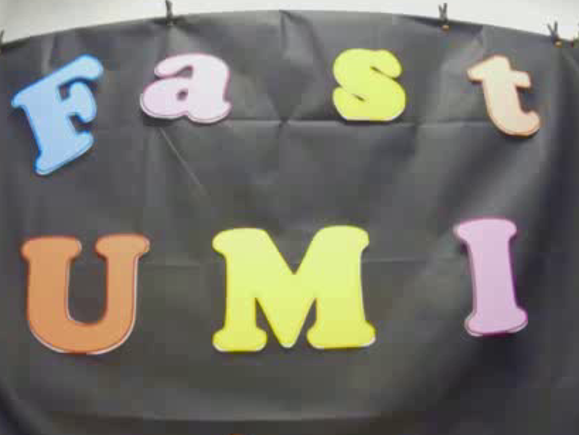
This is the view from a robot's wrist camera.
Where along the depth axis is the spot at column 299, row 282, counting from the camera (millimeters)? 967 mm.
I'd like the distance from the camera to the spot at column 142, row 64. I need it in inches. 45.9 in.
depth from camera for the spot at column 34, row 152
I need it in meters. 1.079 m.
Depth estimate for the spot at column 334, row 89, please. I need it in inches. 44.6 in.
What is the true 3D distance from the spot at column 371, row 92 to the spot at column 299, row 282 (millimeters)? 580 mm.
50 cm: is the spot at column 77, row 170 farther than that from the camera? Yes.
